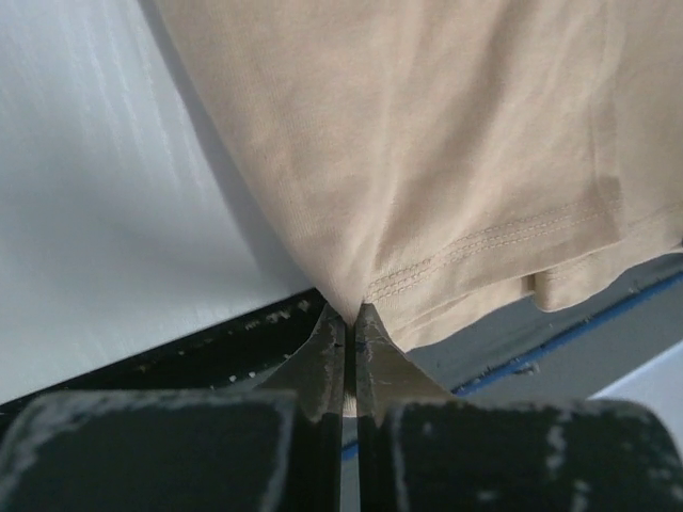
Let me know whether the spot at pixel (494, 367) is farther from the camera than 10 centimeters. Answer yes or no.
Yes.
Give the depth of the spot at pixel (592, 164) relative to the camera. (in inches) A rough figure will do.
7
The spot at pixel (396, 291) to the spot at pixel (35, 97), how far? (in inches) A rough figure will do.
4
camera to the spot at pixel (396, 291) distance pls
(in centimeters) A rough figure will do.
15
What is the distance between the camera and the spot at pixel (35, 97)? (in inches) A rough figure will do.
4
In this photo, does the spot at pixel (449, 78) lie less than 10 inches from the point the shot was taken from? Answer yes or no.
Yes.
